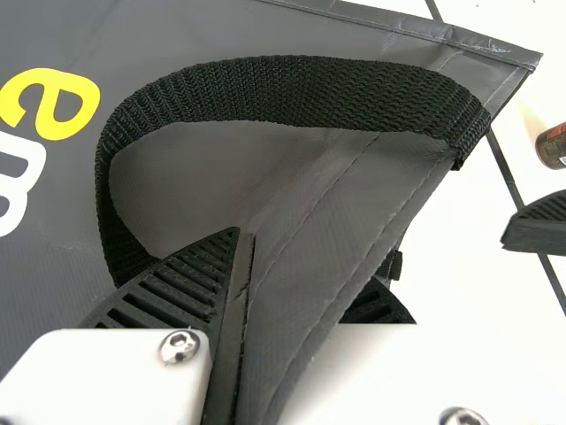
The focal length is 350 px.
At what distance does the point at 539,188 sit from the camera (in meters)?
0.483

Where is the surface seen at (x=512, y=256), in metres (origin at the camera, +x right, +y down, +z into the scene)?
(0.297, 0.064, 0.443)

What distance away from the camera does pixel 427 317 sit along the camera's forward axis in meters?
0.388

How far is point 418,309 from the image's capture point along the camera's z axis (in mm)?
387

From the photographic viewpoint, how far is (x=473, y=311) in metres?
0.408

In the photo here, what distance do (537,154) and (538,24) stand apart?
24.7 centimetres

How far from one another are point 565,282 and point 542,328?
0.077 m

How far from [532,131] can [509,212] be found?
0.143 m

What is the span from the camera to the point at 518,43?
545 mm

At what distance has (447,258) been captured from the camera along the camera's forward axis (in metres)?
0.413

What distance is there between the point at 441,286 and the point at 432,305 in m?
0.026

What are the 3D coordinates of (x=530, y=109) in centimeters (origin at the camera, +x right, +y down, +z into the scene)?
(37.1, -14.7, 51.3)

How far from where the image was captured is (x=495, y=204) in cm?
45.4

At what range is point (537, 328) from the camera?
429mm

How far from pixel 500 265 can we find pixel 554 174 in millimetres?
179

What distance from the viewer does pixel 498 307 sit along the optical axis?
16.52 inches

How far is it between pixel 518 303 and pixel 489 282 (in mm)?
50

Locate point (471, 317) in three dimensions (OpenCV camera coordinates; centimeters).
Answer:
(22.4, 13.1, 40.5)
